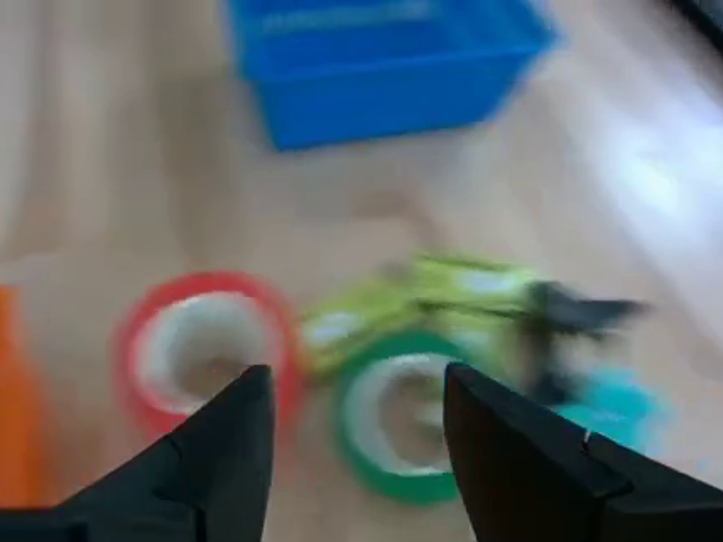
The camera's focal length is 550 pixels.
Which direction, right or left in the image, do you nudge the red tape roll located at (213, 314) to move it farther from the green tape roll located at (413, 353)?

left

If this photo were flipped left-to-right, would the green tape roll located at (413, 353) appear to the right or left of the red tape roll located at (213, 314)?

left

